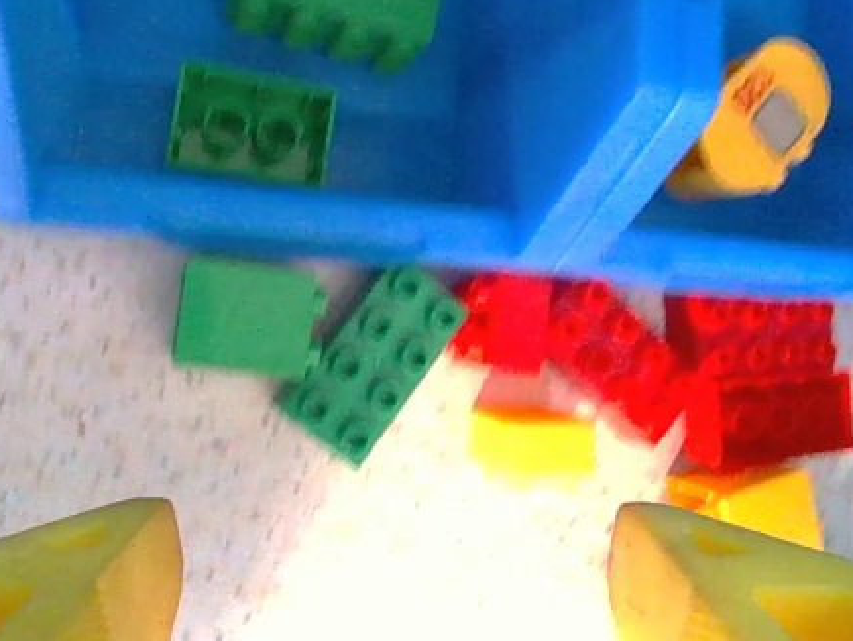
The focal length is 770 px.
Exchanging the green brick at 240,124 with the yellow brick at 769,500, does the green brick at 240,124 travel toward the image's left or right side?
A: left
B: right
B

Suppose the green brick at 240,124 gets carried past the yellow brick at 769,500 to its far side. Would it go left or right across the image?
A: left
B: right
B

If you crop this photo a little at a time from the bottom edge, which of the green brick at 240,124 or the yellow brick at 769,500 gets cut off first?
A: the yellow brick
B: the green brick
A

